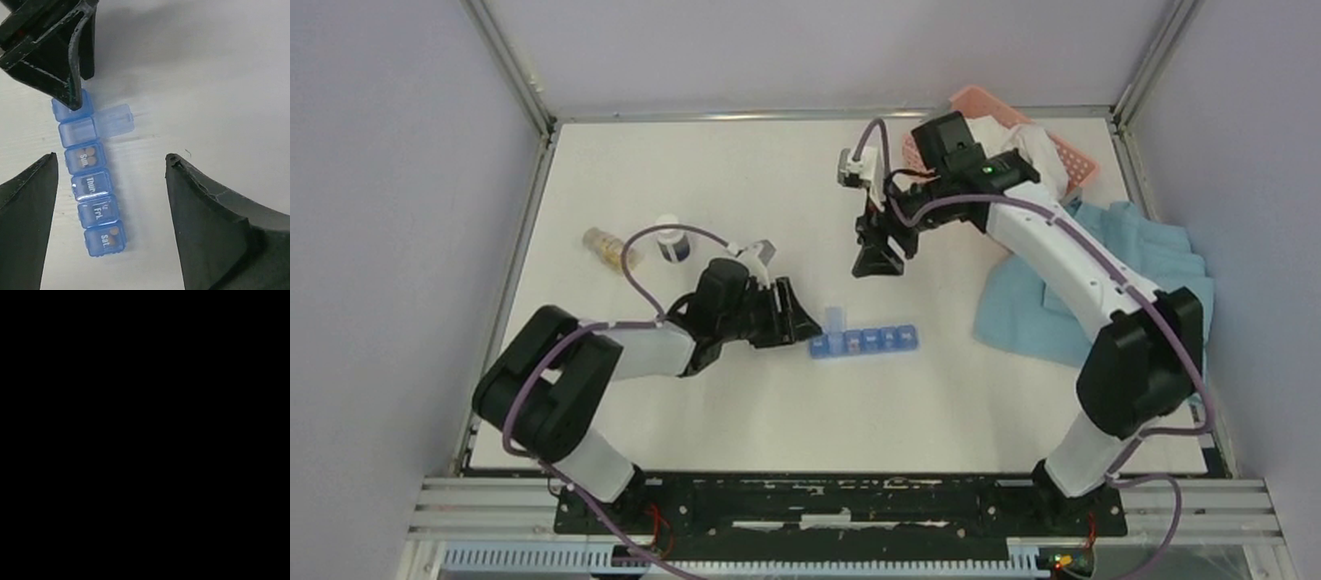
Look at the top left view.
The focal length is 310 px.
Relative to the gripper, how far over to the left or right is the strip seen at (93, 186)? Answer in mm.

left by 20

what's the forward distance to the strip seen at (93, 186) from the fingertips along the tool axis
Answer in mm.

65

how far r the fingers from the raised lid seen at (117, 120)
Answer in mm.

178

